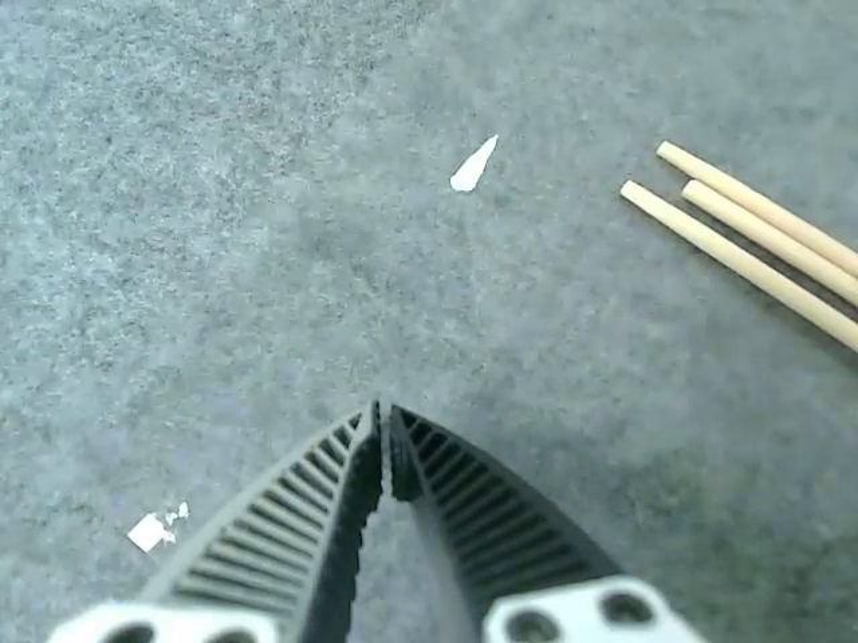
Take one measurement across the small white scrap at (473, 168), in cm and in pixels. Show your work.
Actual size ≈ 2.0 cm
Opposite edges: (454, 191), (496, 142)
Size in the image = √((496 − 454)² + (191 − 142)²) = 65 px
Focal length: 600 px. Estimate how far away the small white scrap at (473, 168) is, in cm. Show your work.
Distance = focal length × actual size / size in the image = 600 × 2.0 / 65 = 18.5 cm
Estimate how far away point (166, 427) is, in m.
0.17
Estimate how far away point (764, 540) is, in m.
0.15
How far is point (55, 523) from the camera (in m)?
0.16
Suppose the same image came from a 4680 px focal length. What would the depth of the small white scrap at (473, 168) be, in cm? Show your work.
Distance = focal length × actual size / size in the image = 4680 × 2.0 / 65 = 144.0 cm
